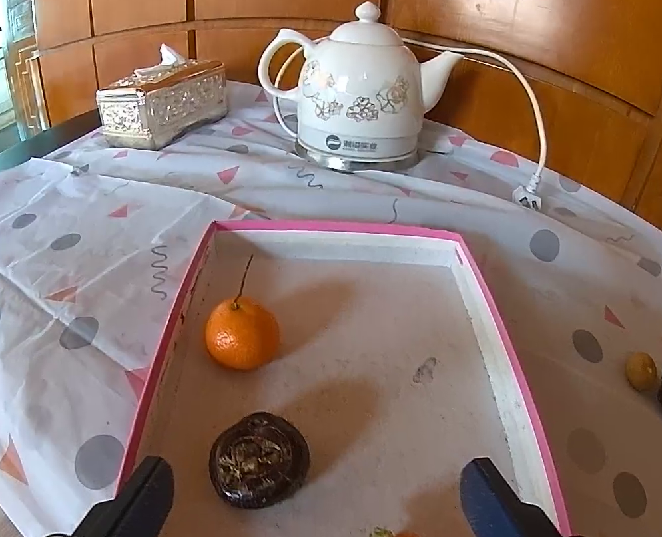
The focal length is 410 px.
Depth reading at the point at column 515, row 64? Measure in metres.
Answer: 0.451
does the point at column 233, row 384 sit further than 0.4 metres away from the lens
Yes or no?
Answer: no
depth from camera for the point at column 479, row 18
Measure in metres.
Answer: 0.439
